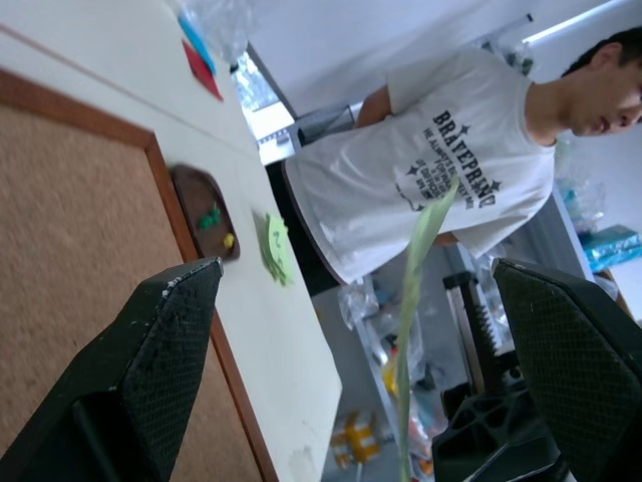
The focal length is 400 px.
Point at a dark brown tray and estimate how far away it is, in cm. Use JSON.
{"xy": [189, 186], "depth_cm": 32.0}
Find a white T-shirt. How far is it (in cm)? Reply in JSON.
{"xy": [450, 150], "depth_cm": 85.6}
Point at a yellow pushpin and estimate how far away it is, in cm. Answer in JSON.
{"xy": [229, 241], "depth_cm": 36.0}
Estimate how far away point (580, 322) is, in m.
0.068
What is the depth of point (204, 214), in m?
0.334
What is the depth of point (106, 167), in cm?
22.3
